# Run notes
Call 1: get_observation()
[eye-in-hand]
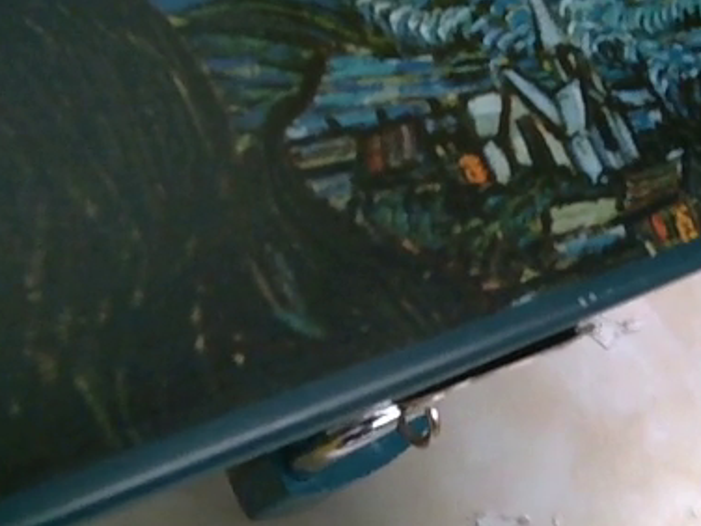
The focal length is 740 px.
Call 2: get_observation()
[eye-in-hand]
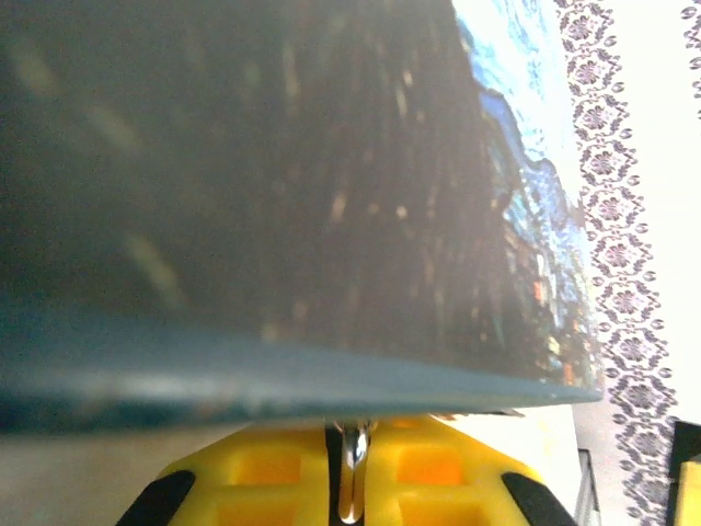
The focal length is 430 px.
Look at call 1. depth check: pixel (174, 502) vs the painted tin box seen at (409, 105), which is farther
Pixel (174, 502)

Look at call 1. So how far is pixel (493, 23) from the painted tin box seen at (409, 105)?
Around 0.013 m

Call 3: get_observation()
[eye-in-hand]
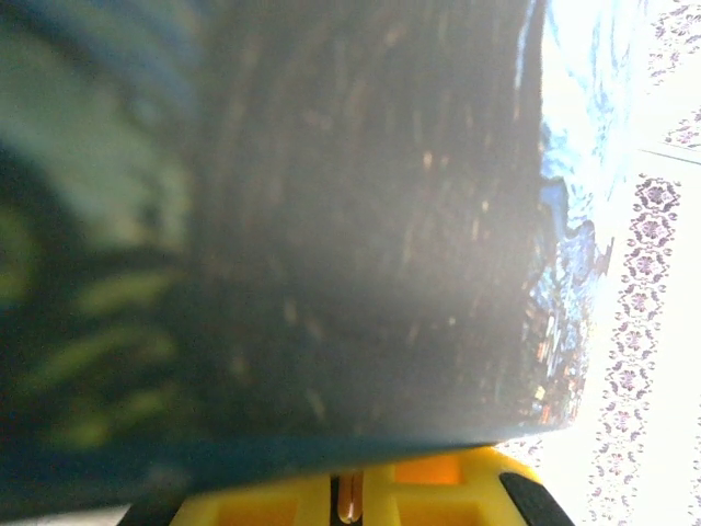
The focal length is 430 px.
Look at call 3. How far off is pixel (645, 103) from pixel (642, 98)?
Around 0.015 m

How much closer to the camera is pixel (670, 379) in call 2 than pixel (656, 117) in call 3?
0.115 m

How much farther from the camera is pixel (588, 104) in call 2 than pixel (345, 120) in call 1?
0.488 m

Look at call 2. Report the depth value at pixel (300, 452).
Around 0.070 m

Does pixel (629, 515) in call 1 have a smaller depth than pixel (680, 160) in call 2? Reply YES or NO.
YES

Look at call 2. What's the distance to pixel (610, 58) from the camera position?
Around 0.538 m

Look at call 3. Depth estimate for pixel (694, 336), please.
Around 0.638 m

